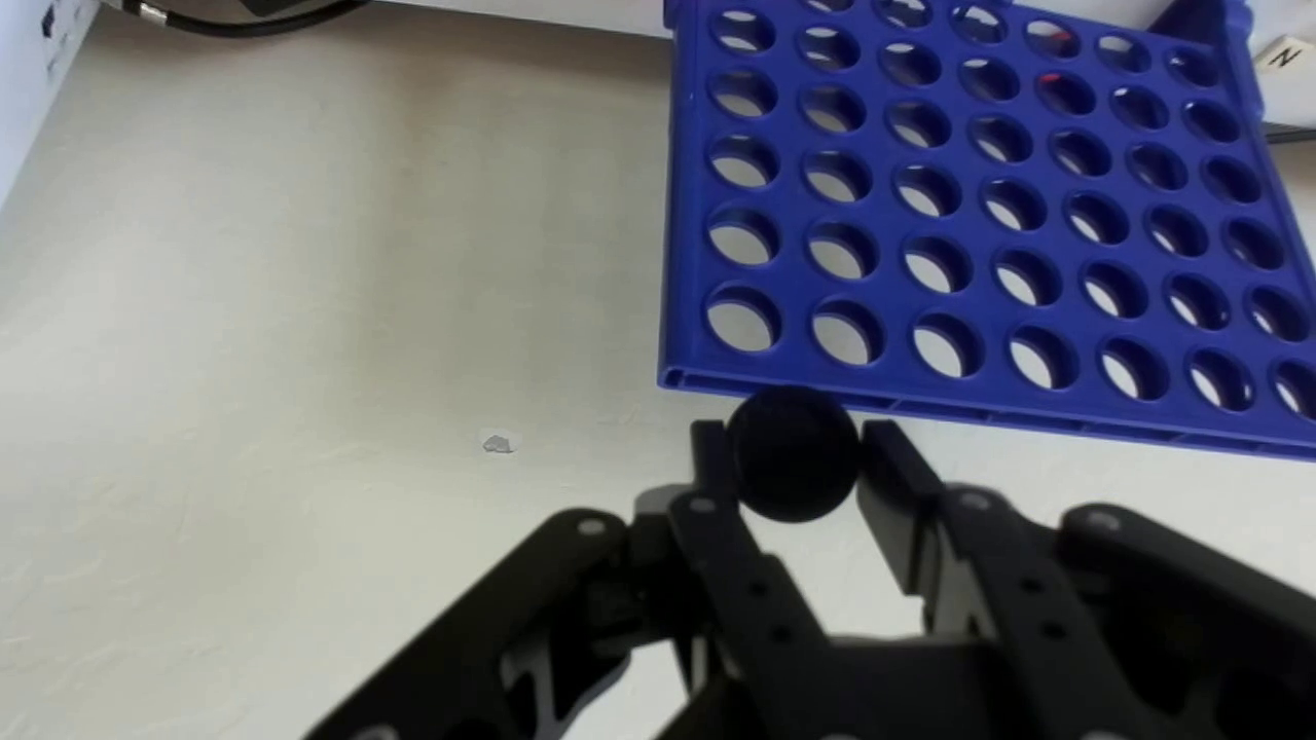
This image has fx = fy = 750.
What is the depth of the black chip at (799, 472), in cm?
17.6
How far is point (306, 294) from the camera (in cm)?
37.2
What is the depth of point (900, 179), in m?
0.255
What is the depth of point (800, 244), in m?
0.229
